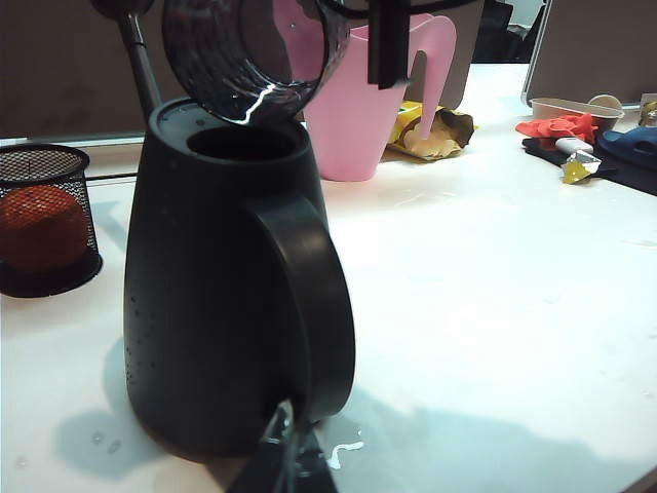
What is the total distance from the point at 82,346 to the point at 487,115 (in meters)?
0.993

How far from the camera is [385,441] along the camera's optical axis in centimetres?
28.2

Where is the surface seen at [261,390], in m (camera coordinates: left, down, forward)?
(0.039, 0.073, 0.239)

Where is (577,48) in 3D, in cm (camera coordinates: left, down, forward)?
(-52.7, -43.6, 102.7)

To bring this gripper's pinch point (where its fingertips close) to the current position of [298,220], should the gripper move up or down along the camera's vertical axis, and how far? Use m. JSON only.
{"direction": "up", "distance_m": 0.050}

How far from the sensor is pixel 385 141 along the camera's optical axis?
0.651 meters

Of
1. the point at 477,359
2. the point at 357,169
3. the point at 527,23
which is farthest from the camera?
the point at 527,23

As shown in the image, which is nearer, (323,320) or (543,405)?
(323,320)

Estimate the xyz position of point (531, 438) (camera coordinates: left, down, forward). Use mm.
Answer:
(-121, 119, 293)

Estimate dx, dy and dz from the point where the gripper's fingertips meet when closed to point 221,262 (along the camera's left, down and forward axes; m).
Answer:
(0.044, -0.031, 0.117)

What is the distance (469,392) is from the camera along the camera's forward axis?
0.322m

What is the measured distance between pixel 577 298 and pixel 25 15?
2.301 ft

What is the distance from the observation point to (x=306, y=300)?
185 millimetres

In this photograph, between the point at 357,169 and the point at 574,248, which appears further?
the point at 357,169

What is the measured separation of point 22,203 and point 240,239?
235mm

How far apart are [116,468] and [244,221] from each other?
0.159 meters

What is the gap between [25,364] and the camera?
1.021 feet

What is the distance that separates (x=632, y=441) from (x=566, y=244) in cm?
27.8

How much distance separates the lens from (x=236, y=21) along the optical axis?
211 mm

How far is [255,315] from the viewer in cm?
22.1

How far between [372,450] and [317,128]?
17.34 inches

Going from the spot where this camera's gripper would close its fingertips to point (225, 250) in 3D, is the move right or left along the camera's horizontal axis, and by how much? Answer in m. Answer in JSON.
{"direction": "left", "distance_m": 0.041}

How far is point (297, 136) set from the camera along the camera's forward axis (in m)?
0.244

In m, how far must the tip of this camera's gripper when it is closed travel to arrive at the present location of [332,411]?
0.120

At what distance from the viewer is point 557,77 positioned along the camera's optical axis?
1.049m

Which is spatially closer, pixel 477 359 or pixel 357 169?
pixel 477 359

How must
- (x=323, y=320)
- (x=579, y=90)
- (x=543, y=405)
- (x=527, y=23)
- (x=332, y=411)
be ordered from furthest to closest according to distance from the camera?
(x=527, y=23), (x=579, y=90), (x=543, y=405), (x=332, y=411), (x=323, y=320)
